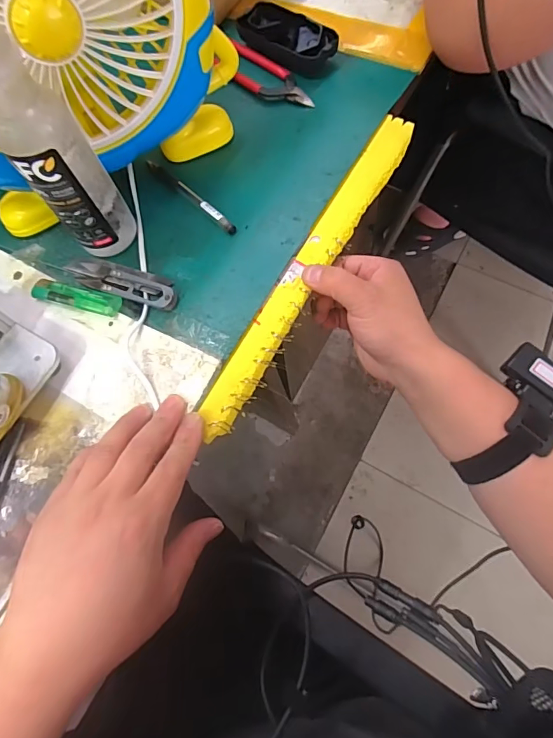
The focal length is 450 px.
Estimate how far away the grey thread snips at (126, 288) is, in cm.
37.7
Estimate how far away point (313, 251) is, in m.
0.369
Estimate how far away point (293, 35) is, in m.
0.464
